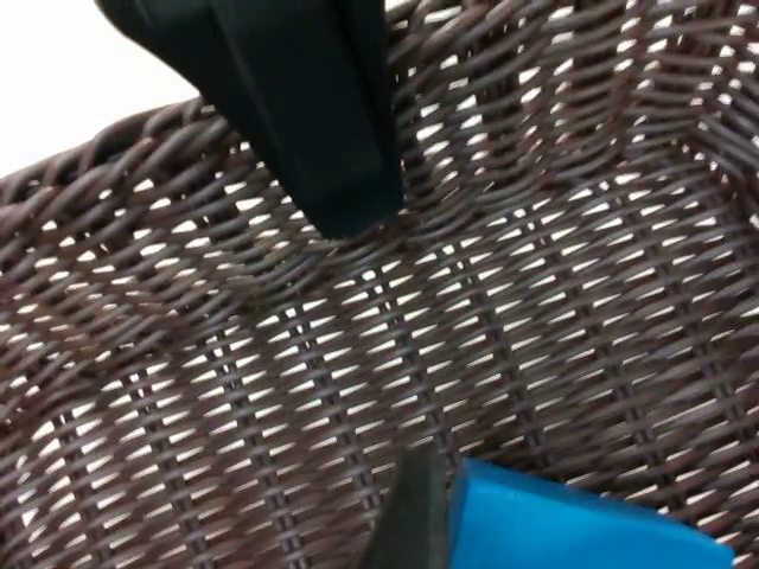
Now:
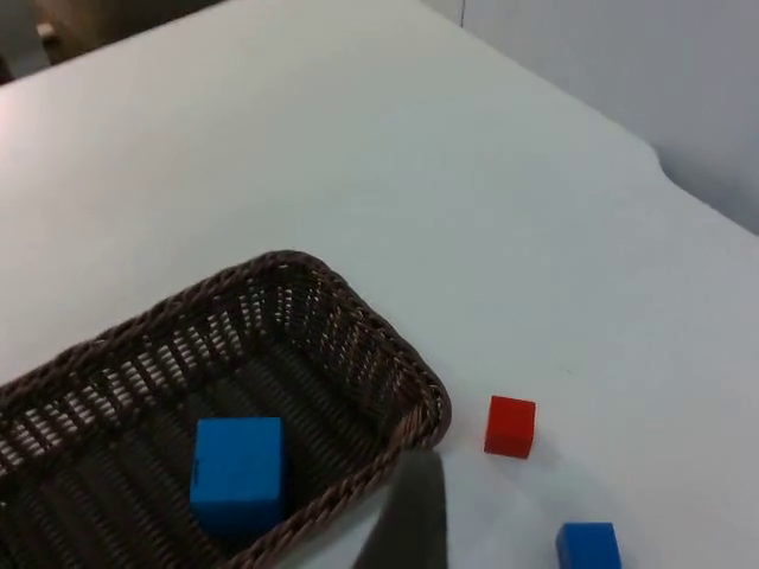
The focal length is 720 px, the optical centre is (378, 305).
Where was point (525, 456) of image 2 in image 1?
out of view
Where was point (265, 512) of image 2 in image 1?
out of view
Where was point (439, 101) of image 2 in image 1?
out of view
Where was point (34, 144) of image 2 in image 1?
out of view
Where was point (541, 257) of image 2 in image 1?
out of view
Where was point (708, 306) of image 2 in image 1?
out of view
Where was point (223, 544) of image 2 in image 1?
out of view
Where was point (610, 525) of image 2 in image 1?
out of view
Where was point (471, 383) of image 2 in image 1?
out of view
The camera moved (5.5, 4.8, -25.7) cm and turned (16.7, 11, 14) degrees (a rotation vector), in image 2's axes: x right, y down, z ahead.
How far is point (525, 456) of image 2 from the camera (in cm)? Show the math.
In image 1: out of view, so can't triangulate
Estimated depth ≈ 47.9 cm
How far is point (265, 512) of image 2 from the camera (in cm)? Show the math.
In image 1: out of view, so can't triangulate
Estimated depth ≈ 41.0 cm
